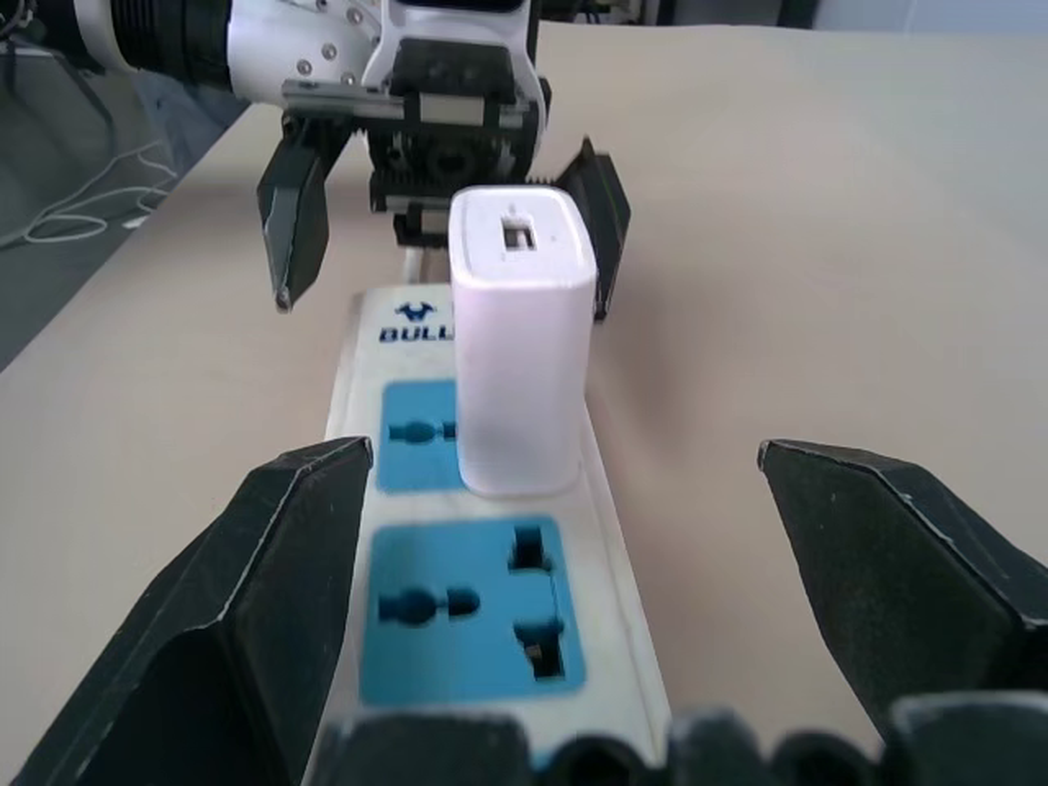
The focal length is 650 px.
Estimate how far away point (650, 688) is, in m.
0.103
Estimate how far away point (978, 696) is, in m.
0.060
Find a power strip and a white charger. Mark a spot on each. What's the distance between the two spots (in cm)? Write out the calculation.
Power strip: pixel (496, 606), depth ≈ 11.1 cm
White charger: pixel (518, 238), depth ≈ 11.7 cm
Gap across the image ≈ 6.5 cm
Depth gap = 11.7 - 11.1 = 0.6 cm
Straight-line distance = √(gap across the image² + depth gap²) = √(6.5² + 0.6²) = 6.5 cm
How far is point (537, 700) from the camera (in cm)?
10.1
